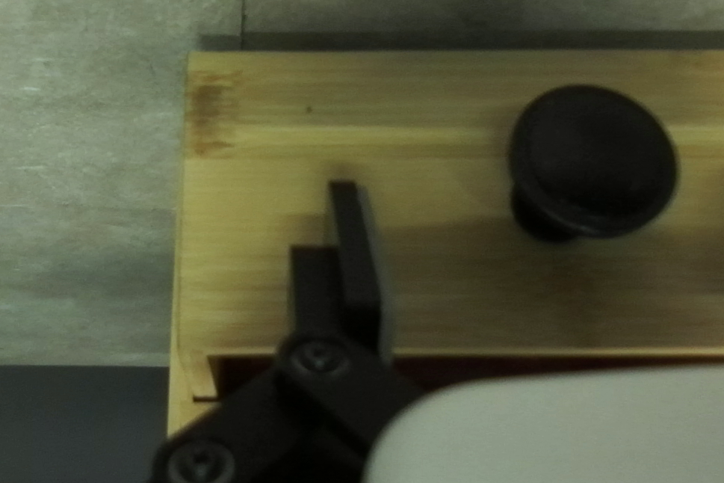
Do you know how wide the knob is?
Around 32 mm.
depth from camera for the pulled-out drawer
Around 176 mm.
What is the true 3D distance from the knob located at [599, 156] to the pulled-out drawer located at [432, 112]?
Around 36 mm.
